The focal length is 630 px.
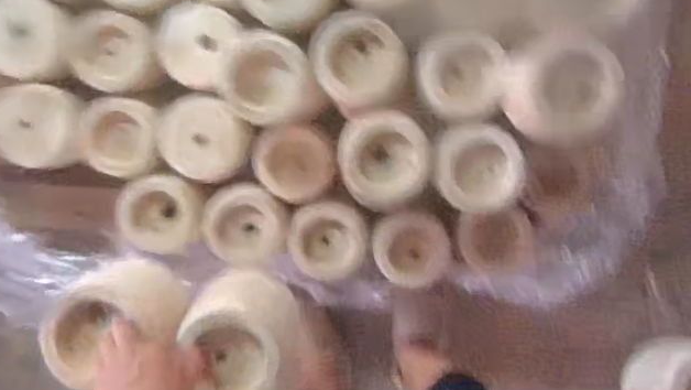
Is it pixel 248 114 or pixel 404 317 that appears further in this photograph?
pixel 404 317

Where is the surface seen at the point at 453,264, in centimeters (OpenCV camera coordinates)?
(18.1, 11.4, 103.7)

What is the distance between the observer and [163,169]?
1.040 m

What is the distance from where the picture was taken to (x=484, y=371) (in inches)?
45.15

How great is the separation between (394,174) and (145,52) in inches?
17.65

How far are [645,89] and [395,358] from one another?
2.167 feet

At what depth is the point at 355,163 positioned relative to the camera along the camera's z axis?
0.888m

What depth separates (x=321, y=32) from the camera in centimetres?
87.4

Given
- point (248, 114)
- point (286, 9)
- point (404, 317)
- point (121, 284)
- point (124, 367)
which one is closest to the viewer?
point (124, 367)

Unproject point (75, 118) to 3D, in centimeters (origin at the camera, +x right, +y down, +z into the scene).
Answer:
(-42.4, -12.3, 101.8)

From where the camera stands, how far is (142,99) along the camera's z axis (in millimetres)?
1026

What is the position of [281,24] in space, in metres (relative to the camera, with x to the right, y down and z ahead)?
(-0.088, -0.236, 0.866)

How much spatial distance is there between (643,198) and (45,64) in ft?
3.374

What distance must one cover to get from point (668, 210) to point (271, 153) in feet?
2.654

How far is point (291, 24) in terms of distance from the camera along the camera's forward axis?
86.3 cm

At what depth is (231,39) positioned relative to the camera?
995 millimetres

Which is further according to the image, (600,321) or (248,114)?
(600,321)

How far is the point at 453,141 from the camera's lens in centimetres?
87.4

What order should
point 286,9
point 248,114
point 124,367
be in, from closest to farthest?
point 124,367
point 286,9
point 248,114

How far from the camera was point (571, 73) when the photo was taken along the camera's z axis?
2.459 feet

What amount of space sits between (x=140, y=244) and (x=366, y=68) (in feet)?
1.539

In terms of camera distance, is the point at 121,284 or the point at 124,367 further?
the point at 121,284

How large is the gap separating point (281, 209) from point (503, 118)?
1.292 ft
